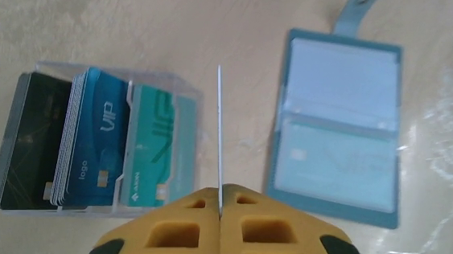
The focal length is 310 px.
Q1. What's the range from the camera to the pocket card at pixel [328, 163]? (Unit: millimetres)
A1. 254 mm, roughly.

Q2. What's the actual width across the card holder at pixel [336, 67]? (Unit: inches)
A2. 4.1 in wide.

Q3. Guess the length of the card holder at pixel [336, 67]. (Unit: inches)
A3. I'd say 6.7 in.

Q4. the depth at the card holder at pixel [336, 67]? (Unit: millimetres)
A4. Its depth is about 283 mm.

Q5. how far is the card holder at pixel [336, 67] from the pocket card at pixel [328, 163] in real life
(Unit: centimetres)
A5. Roughly 8.7 cm.

